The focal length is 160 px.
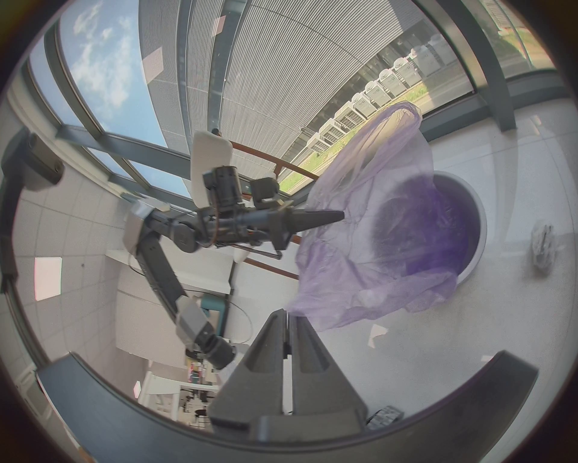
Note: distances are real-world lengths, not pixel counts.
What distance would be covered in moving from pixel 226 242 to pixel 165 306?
27.6 centimetres

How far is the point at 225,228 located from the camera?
0.767 feet

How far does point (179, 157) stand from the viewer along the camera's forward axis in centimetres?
103.7

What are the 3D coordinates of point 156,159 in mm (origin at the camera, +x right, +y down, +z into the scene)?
(-1097, -605, 989)

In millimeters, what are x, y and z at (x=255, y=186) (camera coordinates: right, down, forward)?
(-49, -69, 230)

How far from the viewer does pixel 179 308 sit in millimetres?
320

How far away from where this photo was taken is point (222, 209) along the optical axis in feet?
0.760

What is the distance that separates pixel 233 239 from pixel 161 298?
0.287 meters

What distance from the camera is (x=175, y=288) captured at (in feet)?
1.118

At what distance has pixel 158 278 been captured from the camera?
31.1 centimetres

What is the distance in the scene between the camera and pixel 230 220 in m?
0.231

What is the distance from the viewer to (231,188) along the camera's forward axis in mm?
233

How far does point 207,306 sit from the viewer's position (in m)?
2.698

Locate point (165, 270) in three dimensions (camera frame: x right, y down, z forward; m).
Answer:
(-0.316, 0.100, 0.334)
